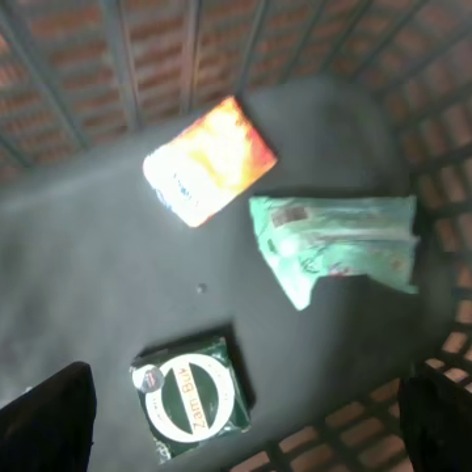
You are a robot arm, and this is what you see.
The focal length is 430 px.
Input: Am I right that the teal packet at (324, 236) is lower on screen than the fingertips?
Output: no
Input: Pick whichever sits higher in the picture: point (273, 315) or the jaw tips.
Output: point (273, 315)
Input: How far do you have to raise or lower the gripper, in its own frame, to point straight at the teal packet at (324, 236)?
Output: 2.1 in down
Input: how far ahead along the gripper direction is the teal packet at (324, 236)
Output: ~7.3 in
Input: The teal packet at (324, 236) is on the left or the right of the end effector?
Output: right
